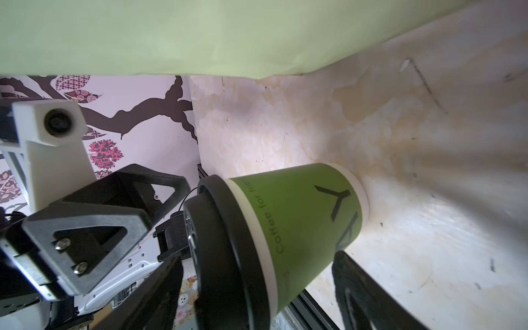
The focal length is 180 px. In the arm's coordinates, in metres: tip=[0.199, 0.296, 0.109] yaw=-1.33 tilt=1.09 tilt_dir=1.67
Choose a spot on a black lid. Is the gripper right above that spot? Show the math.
Black lid: at (228, 251)
Going straight down, the gripper lands at: (347, 217)
Gap right in the picture ≈ 0.003 m
Gap up in the picture ≈ 0.016 m (measured in the arm's xy plane; from this camera angle, the point appears below the landing spot)
Picture right, in the arm's axes = (cos(yaw), sin(yaw)) = (cos(-1.33), sin(-1.33)) = (0.238, -0.971)
Picture up, in the arm's axes = (-sin(yaw), cos(yaw)) = (0.971, 0.238)
Move = gap right · picture right + gap up · picture up = 0.003 · (0.238, -0.971) + 0.016 · (0.971, 0.238) = (0.016, 0.001) m
Goal = tip + move = (0.199, 0.296) + (0.016, 0.001) = (0.215, 0.297) m
Length of the move = √(0.016² + 0.001²) = 0.016 m
Lined up (within 0.02 m)? 0.016 < 0.02, so yes
